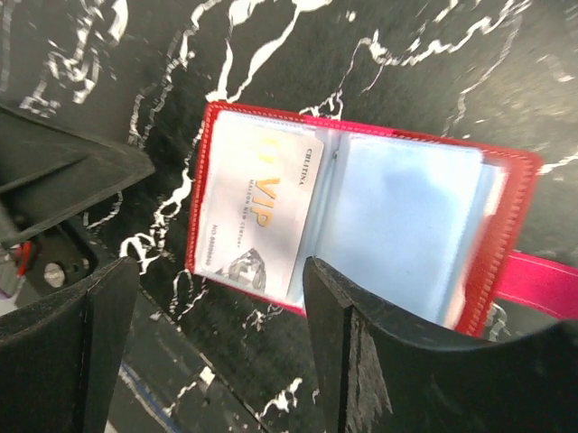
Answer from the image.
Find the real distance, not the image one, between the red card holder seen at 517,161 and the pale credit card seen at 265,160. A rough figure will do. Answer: 4 inches.
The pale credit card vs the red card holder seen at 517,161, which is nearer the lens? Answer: The red card holder.
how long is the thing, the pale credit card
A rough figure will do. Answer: 4 inches.
